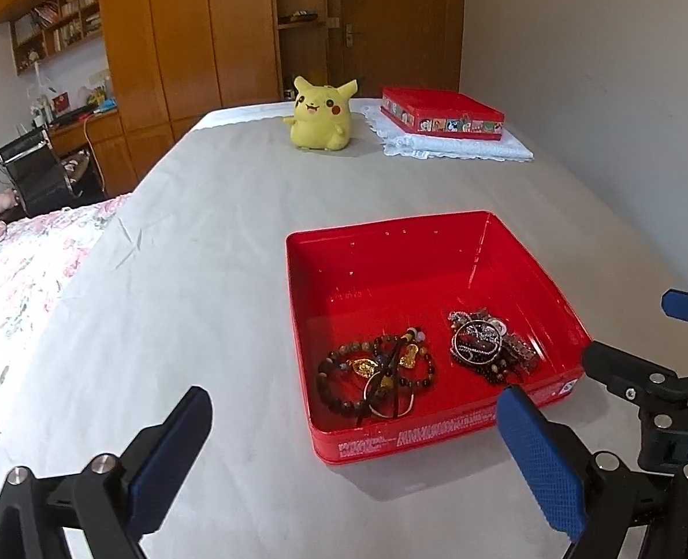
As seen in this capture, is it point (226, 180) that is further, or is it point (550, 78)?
point (550, 78)

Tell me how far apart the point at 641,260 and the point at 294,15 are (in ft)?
6.945

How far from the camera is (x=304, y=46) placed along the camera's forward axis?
1.924m

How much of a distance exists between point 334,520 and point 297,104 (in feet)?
2.262

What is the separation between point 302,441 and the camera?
0.271m

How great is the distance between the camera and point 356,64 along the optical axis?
2.291 m

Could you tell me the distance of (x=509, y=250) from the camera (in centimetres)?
37.3

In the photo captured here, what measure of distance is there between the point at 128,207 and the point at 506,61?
6.835 ft

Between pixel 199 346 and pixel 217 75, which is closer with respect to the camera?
pixel 199 346

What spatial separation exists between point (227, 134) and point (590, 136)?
1372 millimetres

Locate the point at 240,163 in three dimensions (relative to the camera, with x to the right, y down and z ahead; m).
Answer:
(-0.216, -0.241, 0.685)

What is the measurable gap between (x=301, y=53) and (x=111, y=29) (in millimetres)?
1286

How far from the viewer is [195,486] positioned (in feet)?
0.773

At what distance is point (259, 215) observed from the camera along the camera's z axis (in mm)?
525

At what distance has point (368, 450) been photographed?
242mm

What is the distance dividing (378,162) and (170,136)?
1.918 metres

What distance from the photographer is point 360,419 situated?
28.4cm

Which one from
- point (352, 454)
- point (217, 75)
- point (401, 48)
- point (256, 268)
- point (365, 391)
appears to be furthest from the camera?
point (401, 48)

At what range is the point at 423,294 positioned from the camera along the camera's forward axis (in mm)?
395

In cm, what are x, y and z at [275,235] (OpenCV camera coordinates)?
(-9.6, -6.1, 48.5)

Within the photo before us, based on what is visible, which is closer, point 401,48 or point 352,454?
point 352,454

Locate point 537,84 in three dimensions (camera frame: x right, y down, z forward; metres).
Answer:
(0.976, -1.006, 1.410)

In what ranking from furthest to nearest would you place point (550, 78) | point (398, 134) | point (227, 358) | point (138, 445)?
1. point (550, 78)
2. point (398, 134)
3. point (227, 358)
4. point (138, 445)
